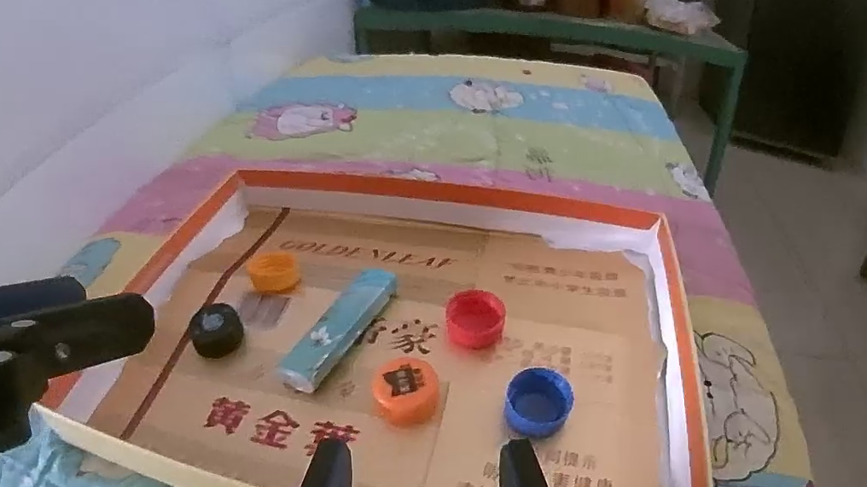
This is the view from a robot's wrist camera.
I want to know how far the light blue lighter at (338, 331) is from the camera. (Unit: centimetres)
Depth: 25.6 centimetres.
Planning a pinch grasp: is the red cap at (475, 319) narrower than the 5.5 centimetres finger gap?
yes
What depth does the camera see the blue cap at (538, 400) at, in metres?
The depth is 0.238 metres.
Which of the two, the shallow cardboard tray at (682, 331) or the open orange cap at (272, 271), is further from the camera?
That's the open orange cap.
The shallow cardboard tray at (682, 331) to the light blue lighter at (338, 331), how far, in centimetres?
It's about 17.0 centimetres.
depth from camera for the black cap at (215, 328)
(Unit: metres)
It's about 0.259 metres away.
